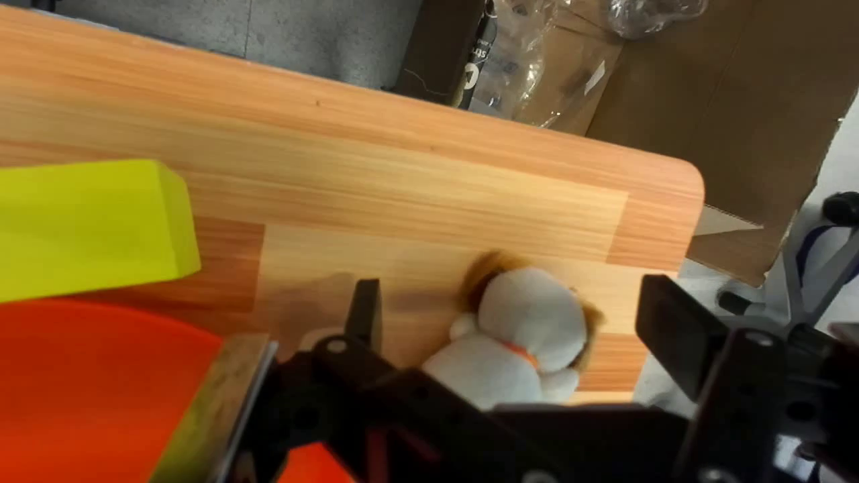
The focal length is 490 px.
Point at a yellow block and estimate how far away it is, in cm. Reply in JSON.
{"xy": [83, 229], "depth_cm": 10.5}
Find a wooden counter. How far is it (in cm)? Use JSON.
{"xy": [403, 174], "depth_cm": 16.2}
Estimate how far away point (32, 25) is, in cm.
12.0
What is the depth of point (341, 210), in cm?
15.9
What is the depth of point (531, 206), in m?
0.181
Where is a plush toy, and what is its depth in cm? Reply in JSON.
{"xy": [531, 323], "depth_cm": 17.0}
